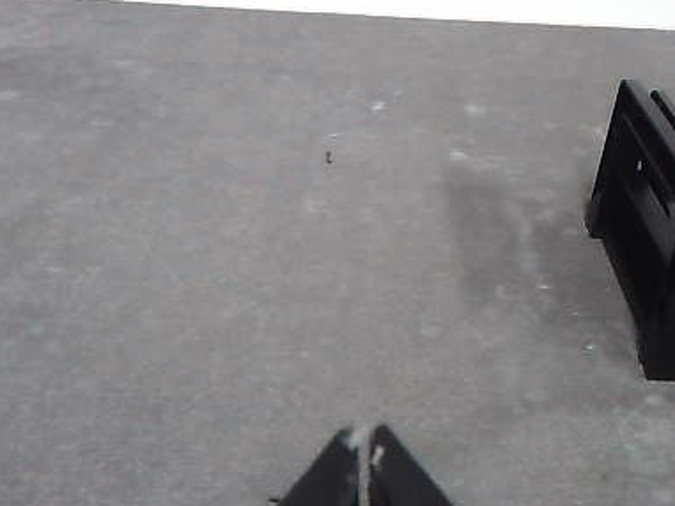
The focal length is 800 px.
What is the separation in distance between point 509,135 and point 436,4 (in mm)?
243

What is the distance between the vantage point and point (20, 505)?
25.3 centimetres

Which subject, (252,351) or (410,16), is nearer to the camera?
(252,351)

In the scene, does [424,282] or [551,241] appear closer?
[424,282]

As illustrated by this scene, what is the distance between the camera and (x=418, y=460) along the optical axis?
0.273 meters

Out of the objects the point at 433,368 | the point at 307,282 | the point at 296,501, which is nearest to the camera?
the point at 296,501

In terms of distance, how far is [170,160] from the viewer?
45.6cm

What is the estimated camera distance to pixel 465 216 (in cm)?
41.3

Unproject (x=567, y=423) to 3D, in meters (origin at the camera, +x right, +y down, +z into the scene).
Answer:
(0.084, 0.062, 0.289)

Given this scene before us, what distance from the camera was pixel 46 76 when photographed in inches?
21.73

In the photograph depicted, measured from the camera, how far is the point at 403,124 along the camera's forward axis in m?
0.508

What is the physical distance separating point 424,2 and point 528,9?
91mm

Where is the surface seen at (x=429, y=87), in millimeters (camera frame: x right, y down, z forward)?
(65, -116, 563)

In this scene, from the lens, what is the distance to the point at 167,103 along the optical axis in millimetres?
521

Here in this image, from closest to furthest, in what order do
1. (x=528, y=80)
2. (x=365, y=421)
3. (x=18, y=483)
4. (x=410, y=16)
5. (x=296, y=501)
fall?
(x=296, y=501), (x=18, y=483), (x=365, y=421), (x=528, y=80), (x=410, y=16)

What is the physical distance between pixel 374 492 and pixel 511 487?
0.572 ft

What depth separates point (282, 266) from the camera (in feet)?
1.211

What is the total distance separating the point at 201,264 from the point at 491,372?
14.1 cm

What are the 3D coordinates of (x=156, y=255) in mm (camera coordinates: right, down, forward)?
(-83, 1, 373)

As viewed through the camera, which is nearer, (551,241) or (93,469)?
(93,469)

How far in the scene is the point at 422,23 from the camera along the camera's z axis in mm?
685

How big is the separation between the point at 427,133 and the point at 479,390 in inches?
9.21

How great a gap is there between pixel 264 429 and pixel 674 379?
0.160 metres
